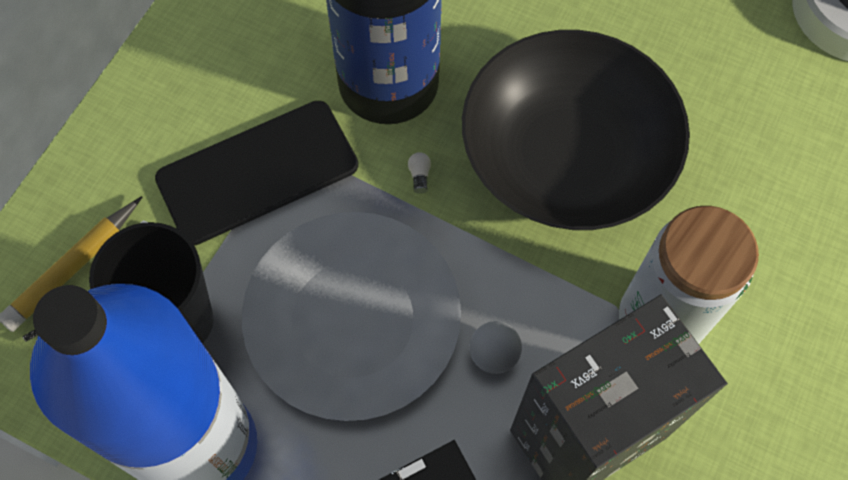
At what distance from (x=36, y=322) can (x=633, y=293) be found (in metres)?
0.43

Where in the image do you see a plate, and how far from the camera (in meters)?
(351,316), 0.799 meters

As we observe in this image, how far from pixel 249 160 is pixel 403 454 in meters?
0.28

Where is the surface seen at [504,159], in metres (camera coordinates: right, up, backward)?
(0.067, 0.067, -0.847)

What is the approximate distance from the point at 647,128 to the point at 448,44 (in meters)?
0.19

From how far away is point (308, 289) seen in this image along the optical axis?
808 millimetres

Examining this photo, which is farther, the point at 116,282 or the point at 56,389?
the point at 116,282

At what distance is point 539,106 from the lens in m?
0.87

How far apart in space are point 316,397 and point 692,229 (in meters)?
0.30

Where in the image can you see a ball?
(495,347)

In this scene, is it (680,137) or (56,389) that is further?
(680,137)

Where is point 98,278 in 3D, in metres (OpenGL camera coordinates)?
(-0.227, -0.027, -0.708)

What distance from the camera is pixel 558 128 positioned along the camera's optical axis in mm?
864

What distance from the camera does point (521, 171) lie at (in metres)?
0.85

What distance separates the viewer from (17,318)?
78.8 cm

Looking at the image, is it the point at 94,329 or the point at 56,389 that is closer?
the point at 94,329

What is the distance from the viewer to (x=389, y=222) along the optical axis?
2.667 ft

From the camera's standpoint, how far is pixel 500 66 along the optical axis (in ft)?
2.78

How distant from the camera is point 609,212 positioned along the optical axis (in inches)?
32.14
